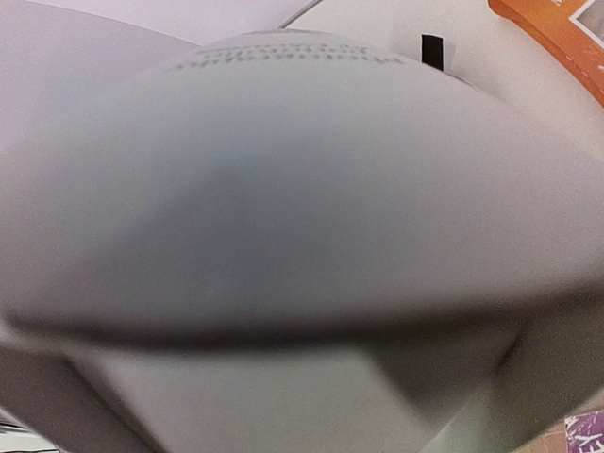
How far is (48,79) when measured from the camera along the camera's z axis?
56.8 centimetres

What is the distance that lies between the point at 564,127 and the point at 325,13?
1.504 ft

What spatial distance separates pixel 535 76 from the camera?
0.702 feet

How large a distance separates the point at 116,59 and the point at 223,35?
28.6 cm

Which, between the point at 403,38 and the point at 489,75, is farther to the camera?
the point at 403,38

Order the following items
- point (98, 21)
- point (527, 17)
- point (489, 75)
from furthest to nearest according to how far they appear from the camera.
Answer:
point (98, 21)
point (489, 75)
point (527, 17)

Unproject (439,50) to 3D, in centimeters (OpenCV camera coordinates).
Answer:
(14.4, -17.7, 27.1)

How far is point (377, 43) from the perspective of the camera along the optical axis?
0.382 metres

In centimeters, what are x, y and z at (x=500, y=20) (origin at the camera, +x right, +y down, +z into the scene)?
(20.9, -21.1, 23.8)

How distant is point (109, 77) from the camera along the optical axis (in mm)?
663

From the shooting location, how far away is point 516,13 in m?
0.200

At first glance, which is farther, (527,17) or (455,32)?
(455,32)

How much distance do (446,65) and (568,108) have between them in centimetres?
14.3

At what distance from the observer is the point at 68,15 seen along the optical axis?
572mm

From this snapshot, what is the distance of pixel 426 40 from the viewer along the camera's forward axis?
0.273m

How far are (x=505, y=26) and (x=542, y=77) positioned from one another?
7.4 cm

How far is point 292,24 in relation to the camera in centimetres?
59.0
